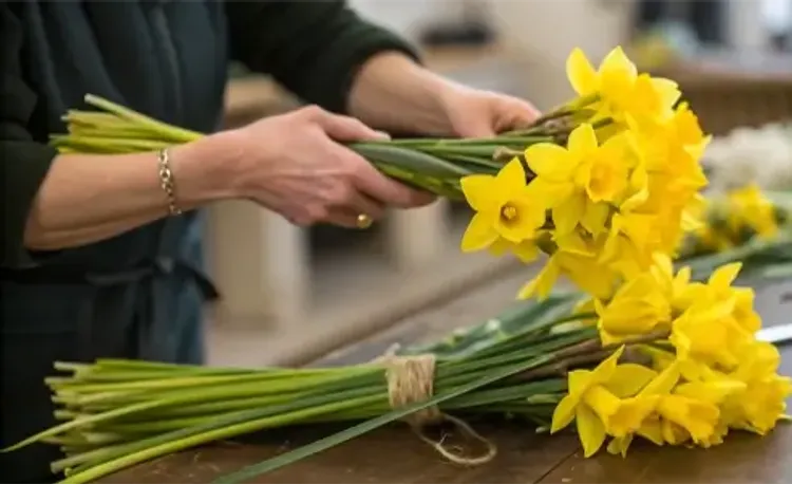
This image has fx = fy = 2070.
Question: Checking: how far is the twine at (422, 390) from the gold bracelet at (168, 182)? Round it.
Answer: approximately 1 foot

Question: Estimate the distance from the camera to the gold bracelet. Round it.
Answer: approximately 6 feet

